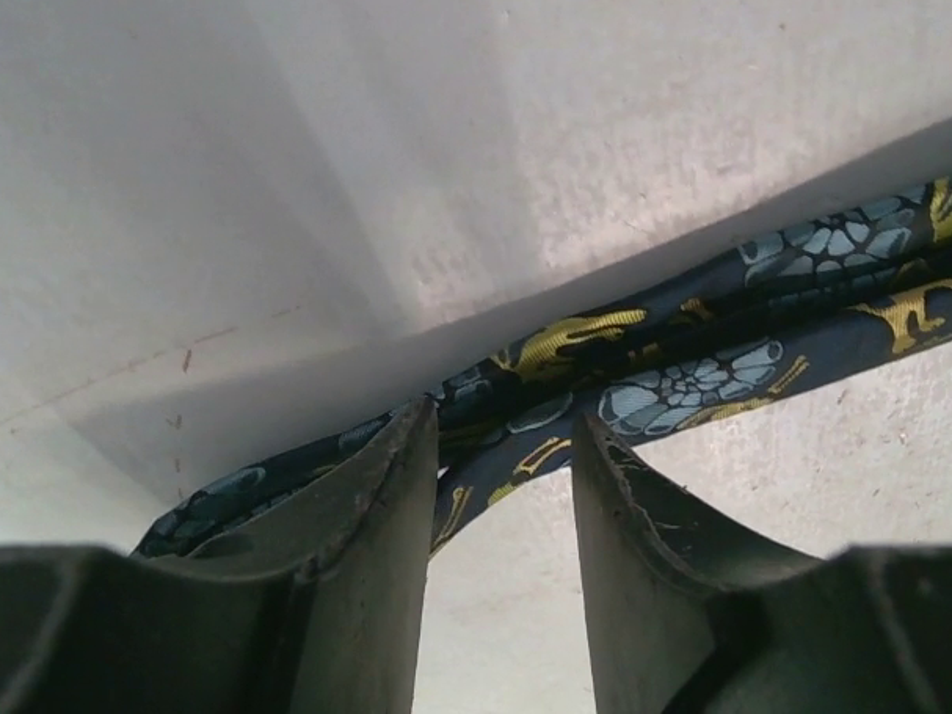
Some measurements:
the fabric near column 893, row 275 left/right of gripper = right
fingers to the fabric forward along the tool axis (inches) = 1.1
